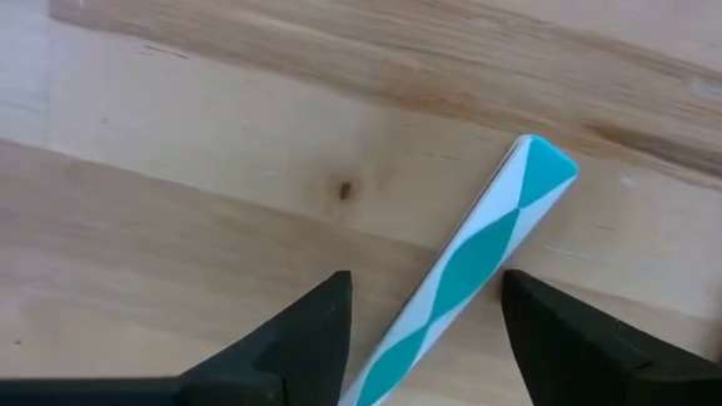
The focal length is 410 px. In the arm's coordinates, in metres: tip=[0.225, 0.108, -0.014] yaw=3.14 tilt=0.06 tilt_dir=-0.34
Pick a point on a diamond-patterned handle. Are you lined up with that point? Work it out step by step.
Diamond-patterned handle: at (538, 171)
Going straight down, the gripper lands at: (436, 291)
Gap right in the image ≈ 0.021 m
Gap up in the image ≈ 0.034 m
Image right, in the arm's axes = (cos(yaw), sin(yaw)) = (cos(3.14), sin(3.14)) = (-1.000, 0.002)
Image up, in the arm's axes = (-sin(yaw), cos(yaw)) = (-0.002, -1.000)
Move = gap right × image right + gap up × image up = 0.021 × (-1.000, 0.002) + 0.034 × (-0.002, -1.000) = (-0.021, -0.034) m
Goal = tip + move = (0.225, 0.108) + (-0.021, -0.034) = (0.204, 0.074) m
Length of the move = √((-0.021)² + (-0.034)²) = 0.040 m
Lined up (within 0.02 m)? 0.040 ≥ 0.02, so no
